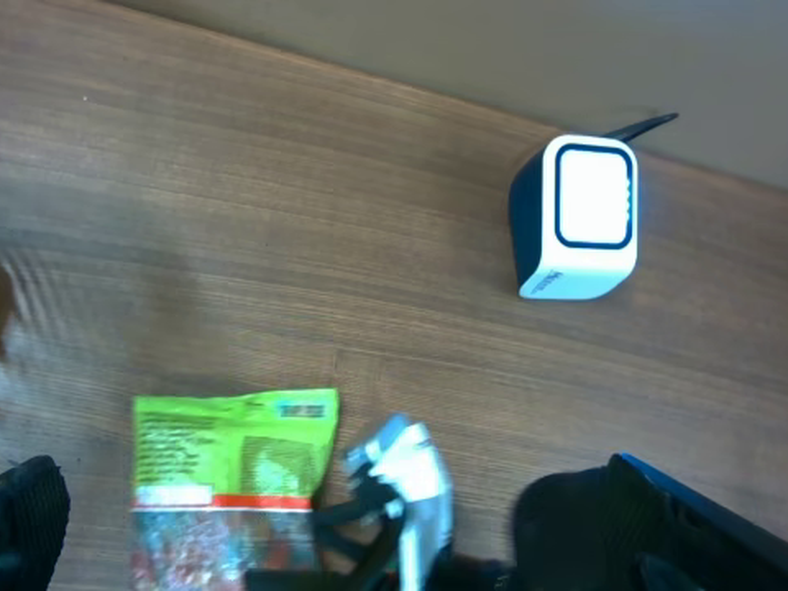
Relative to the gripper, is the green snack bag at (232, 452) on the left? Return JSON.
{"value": true}
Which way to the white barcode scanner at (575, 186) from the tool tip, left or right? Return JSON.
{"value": "right"}
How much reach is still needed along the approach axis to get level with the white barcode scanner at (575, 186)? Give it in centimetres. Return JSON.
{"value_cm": 35.3}
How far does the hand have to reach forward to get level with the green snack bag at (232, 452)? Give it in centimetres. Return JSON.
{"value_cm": 20.7}
